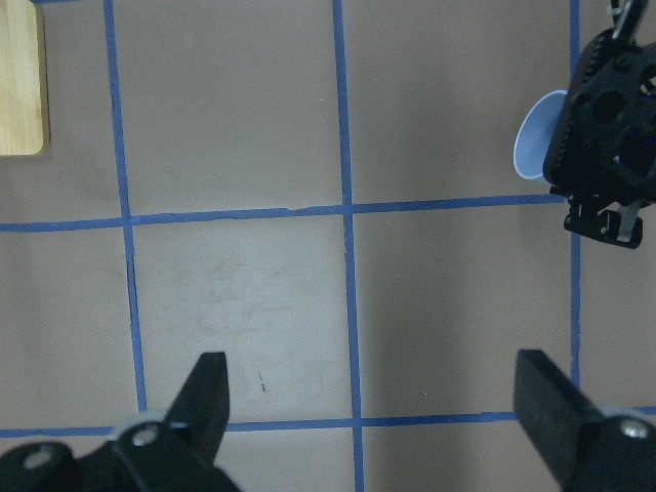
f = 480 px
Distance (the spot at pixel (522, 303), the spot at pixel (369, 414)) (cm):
20.6
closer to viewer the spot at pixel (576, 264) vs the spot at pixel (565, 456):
spot at pixel (565, 456)
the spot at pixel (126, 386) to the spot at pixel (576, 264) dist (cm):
51.1
